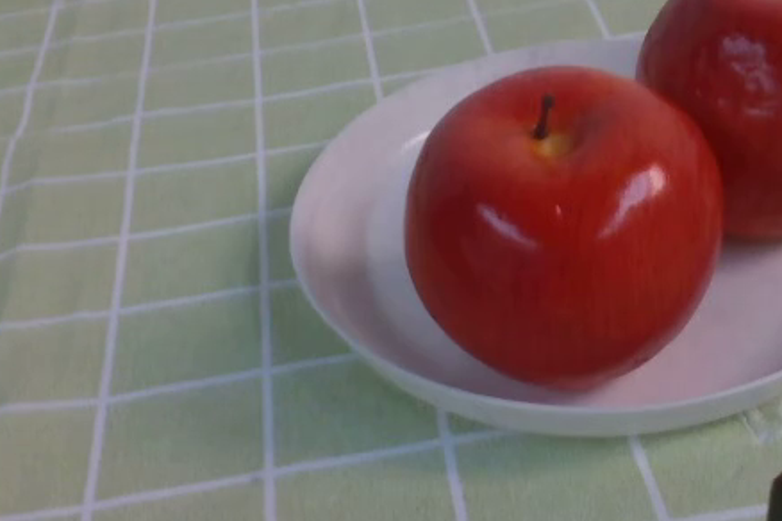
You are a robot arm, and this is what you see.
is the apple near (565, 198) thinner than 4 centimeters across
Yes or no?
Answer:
no
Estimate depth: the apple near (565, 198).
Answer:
24.5 centimeters
